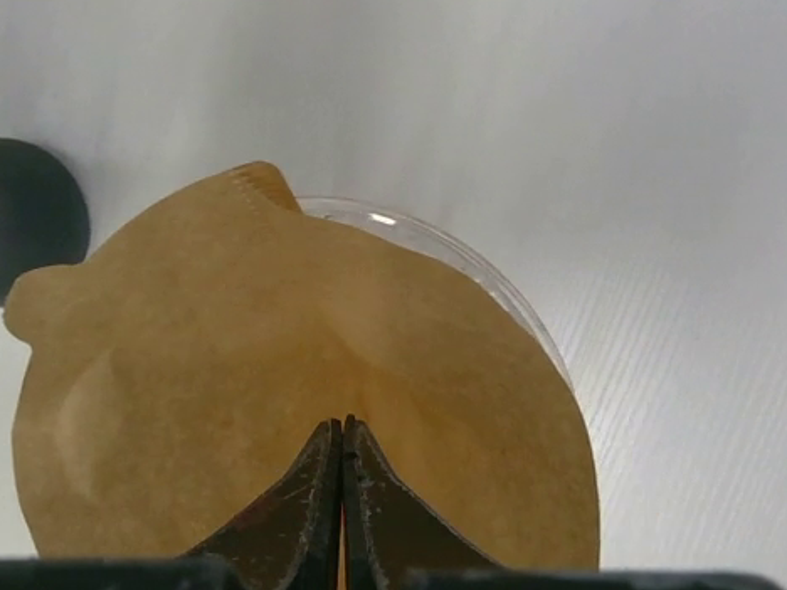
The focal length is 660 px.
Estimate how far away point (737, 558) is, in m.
0.328
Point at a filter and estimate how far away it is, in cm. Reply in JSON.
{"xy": [310, 390], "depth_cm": 15.8}
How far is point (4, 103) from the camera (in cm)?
35.2
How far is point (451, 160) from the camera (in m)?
0.320
